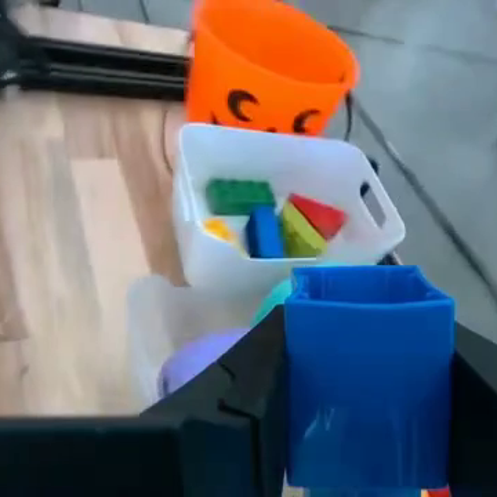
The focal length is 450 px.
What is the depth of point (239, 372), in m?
0.072
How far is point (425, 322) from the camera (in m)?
0.081
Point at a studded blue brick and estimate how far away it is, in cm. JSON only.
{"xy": [262, 227], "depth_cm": 42.0}
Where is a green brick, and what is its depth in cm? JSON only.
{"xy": [235, 195], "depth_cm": 44.7}
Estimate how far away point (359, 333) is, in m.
0.081
